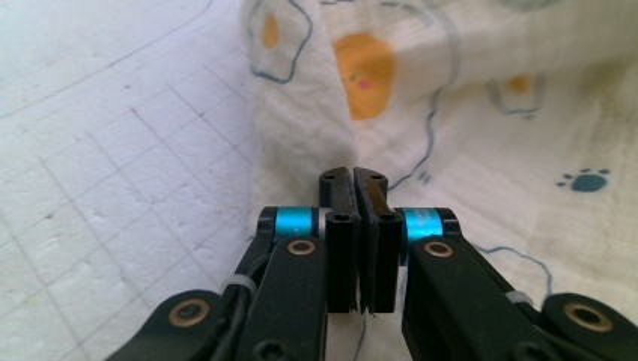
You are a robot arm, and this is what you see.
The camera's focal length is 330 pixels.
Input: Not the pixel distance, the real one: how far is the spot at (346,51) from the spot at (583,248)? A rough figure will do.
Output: The distance separating the spot at (346,51) and the spot at (583,248) is roughly 11 cm.
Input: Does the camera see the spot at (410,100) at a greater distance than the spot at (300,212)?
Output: yes
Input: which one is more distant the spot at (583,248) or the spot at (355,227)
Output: Seen from the camera, of the spot at (583,248) and the spot at (355,227) the further one is the spot at (583,248).
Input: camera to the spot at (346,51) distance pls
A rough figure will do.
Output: The z-distance from the camera to the spot at (346,51) is 11 cm.
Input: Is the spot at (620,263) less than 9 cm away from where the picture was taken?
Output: no
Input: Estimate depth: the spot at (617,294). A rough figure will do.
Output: Along the camera's viewing axis, the spot at (617,294) is 11 cm out.
